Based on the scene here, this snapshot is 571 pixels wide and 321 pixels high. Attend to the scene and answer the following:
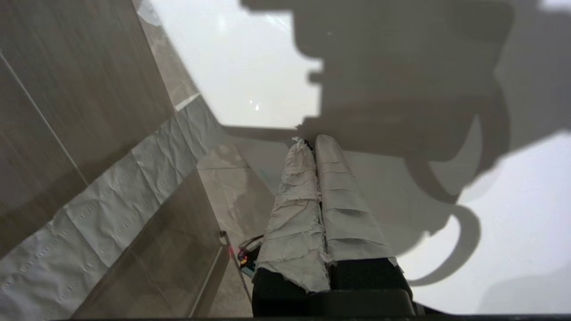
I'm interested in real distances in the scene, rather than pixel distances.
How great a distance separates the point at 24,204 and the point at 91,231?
0.096 metres

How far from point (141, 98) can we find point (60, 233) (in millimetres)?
343

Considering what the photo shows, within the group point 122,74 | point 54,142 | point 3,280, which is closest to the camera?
point 3,280

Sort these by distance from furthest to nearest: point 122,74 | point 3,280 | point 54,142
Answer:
point 122,74 > point 54,142 > point 3,280

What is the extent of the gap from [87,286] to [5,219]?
0.130 m

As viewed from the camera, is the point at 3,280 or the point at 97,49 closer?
the point at 3,280

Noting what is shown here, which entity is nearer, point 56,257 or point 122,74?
point 56,257

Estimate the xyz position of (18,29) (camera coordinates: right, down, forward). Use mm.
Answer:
(-350, -175, 373)

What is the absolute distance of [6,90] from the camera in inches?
14.00

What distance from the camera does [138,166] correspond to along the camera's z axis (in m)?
0.470

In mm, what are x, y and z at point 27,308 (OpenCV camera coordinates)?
(-261, 145, 288)

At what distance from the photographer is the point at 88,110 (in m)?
0.468

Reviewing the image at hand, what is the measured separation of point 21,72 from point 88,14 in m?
0.167

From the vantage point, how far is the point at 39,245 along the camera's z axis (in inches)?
12.07

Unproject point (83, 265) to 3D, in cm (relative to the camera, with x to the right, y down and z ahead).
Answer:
(-24.8, 12.3, 34.7)

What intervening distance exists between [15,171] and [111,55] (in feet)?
0.863

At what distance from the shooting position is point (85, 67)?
46.6 cm

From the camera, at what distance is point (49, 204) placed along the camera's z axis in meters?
0.402

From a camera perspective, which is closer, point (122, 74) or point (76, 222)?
point (76, 222)

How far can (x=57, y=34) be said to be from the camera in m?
0.424

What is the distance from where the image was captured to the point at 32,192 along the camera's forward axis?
380 millimetres

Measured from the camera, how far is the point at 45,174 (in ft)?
1.301

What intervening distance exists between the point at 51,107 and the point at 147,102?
0.211m
